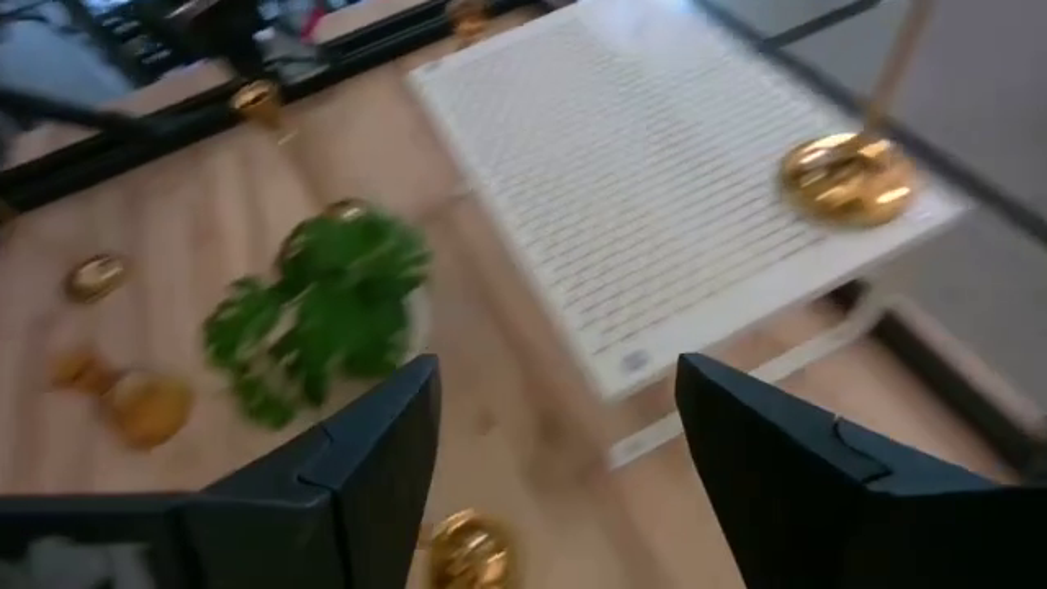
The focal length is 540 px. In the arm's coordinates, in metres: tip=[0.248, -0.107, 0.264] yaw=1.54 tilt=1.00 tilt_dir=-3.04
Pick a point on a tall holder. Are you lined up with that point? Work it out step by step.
Tall holder: pixel (848, 177)
Spot straight below the gripper: (628, 583)
Offset right in the picture ≈ 0.140 m
Offset up in the picture ≈ 0.166 m
Picture right, in the arm's axes = (cos(yaw), sin(yaw)) = (cos(1.54), sin(1.54)) = (0.031, 1.000)
Picture up, in the arm's axes = (-sin(yaw), cos(yaw)) = (-1.000, 0.031)
Move = offset right · picture right + offset up · picture up = 0.140 · (0.031, 1.000) + 0.166 · (-1.000, 0.031) = (-0.162, 0.145) m
Target = tip + move = (0.248, -0.107) + (-0.162, 0.145) = (0.086, 0.038) m
Length of the move = √((-0.162)² + 0.145²) = 0.217 m
Lined up (within 0.02 m)? 0.217 ≥ 0.02, so no
